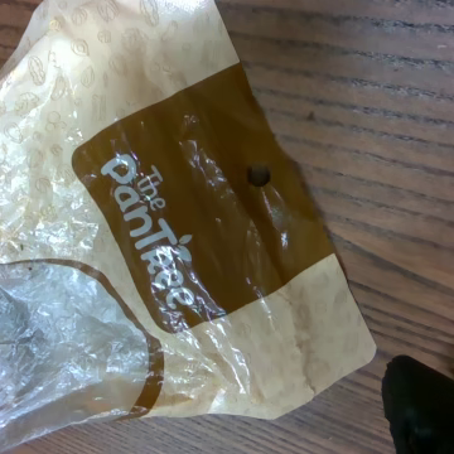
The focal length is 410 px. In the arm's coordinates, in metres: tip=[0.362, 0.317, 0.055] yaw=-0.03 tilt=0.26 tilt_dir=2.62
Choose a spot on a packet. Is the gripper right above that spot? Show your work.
Packet: at (92, 246)
Spot straight below the gripper: (216, 296)
Offset right in the image ≈ -0.043 m
Offset up in the image ≈ 0.013 m
Image right, in the arm's axes = (cos(yaw), sin(yaw)) = (cos(-0.03), sin(-0.03)) = (1.000, -0.030)
Image up, in the arm's axes = (-sin(yaw), cos(yaw)) = (0.030, 1.000)
Move = offset right × image right + offset up × image up = -0.043 × (1.000, -0.030) + 0.013 × (0.030, 1.000) = (-0.043, 0.014) m
Goal = tip + move = (0.362, 0.317) + (-0.043, 0.014) = (0.319, 0.331) m
Distance to move = √((-0.043)² + 0.014²) = 0.045 m
Lined up (within 0.02 m)? 0.045 ≥ 0.02, so no
